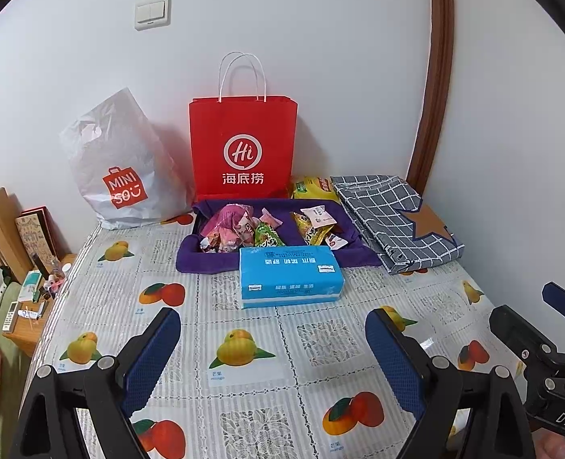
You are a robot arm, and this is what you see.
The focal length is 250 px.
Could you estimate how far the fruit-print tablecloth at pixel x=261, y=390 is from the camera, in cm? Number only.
25.8
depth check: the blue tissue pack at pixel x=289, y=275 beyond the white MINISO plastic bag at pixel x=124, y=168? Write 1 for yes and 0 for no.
0
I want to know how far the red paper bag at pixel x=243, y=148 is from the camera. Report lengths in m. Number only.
0.526
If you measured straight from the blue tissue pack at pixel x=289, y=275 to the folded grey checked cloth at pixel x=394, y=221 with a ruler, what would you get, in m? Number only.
0.371
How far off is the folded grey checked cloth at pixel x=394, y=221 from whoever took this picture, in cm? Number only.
58.7
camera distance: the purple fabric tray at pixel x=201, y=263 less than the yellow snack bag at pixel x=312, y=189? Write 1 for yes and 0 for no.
1
